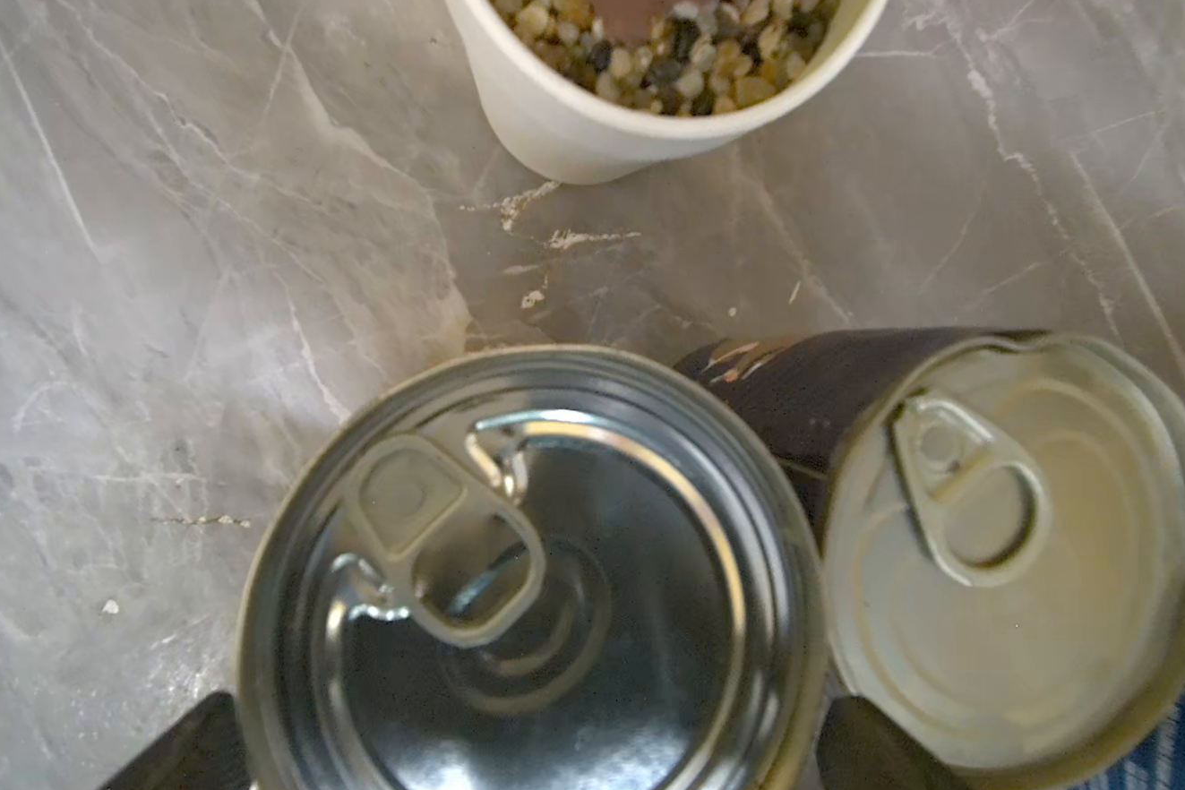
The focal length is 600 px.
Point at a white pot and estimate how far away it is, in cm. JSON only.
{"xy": [578, 138], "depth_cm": 12.3}
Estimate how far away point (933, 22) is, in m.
0.21
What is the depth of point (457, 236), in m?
0.19
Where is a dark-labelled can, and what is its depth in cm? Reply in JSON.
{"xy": [530, 679], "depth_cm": 9.1}
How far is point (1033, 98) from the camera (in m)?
0.21
